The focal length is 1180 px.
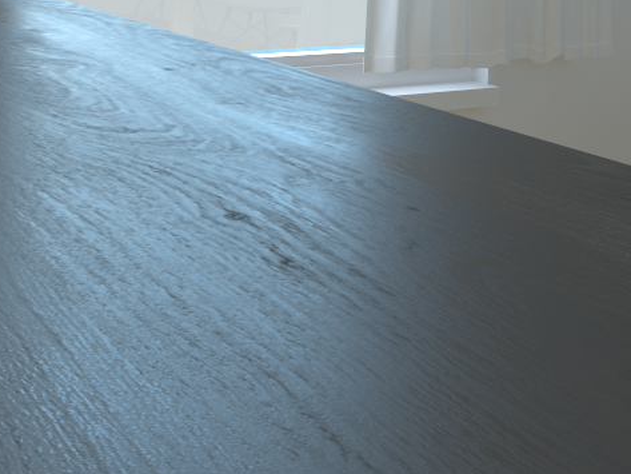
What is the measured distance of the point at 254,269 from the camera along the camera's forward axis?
0.39m

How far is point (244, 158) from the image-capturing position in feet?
1.74

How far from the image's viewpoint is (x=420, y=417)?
0.96 feet

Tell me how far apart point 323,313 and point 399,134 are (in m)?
0.25

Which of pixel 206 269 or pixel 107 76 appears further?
pixel 107 76

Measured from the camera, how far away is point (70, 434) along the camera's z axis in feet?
0.89

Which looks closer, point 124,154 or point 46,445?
point 46,445

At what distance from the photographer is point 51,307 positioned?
0.34 meters

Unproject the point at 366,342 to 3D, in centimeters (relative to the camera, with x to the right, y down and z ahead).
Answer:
(1, 3, 33)

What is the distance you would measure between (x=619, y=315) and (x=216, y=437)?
0.47 ft

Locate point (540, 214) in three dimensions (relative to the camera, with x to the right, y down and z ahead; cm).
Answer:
(9, -1, 47)

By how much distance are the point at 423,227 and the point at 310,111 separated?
0.21 m

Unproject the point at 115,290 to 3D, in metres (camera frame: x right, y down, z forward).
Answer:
(-0.06, 0.02, 0.36)

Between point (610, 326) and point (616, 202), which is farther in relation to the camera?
point (616, 202)

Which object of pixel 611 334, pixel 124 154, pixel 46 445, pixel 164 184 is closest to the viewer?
pixel 46 445

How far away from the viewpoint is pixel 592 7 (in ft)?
10.4

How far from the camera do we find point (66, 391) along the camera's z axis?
0.96 ft

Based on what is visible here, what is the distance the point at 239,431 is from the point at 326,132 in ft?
1.07

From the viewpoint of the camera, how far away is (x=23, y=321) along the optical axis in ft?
1.10

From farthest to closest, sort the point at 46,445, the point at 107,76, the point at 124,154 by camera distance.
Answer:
1. the point at 107,76
2. the point at 124,154
3. the point at 46,445

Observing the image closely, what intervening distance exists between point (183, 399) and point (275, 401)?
0.02m

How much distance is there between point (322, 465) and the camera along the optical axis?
27 centimetres

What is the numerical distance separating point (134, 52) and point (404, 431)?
57 cm
